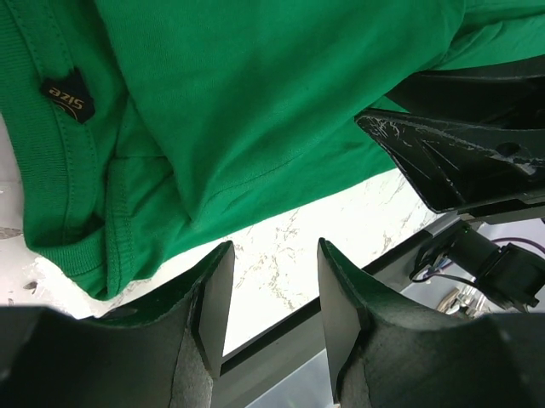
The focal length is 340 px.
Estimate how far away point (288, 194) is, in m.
0.226
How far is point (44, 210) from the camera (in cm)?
13.8
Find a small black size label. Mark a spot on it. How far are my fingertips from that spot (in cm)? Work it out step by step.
Where the fingertips would meet: at (273, 247), depth ≈ 14.9 cm
Small black size label: at (69, 93), depth ≈ 11.8 cm
Forward = object depth − fingertip depth = 11.8 − 14.9 = -3.1 cm
Right of the fingertips ≈ -7.3 cm
Down from the fingertips ≈ -5.9 cm
Total distance = √(forward² + right² + down²) = √((-3.1)² + (-7.3)² + (-5.9)²) = 9.9 cm
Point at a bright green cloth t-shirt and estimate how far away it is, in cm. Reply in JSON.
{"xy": [220, 129], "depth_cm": 14.9}
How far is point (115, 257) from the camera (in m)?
0.159
